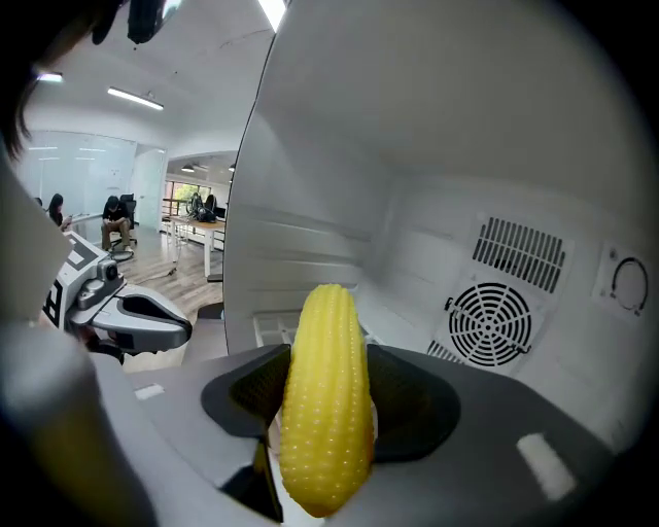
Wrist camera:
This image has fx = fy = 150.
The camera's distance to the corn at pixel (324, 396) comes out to 0.07 metres.
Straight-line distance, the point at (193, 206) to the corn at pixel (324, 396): 2.74 metres.
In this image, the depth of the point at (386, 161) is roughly 0.16 metres.
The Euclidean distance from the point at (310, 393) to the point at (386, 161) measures 0.23 metres.
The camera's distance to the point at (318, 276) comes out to 0.21 metres.
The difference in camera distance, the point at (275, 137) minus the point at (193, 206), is -1.61 metres.
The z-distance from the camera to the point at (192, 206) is 1.74 metres.
